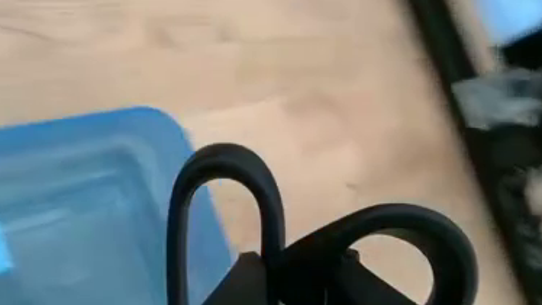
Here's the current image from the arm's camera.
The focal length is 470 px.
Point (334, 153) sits 376 mm from the camera.
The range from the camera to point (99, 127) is 255 mm.
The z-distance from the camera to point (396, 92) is 462 mm.
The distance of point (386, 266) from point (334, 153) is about 99 mm.
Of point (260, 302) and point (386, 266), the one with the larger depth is point (386, 266).
